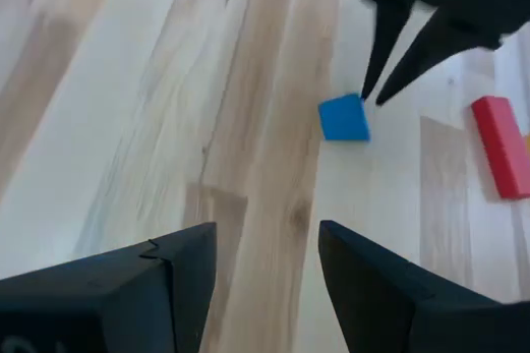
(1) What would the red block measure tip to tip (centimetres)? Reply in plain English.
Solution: Best guess, 9.2 centimetres.
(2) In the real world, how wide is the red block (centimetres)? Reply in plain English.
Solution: 3.2 centimetres, roughly.
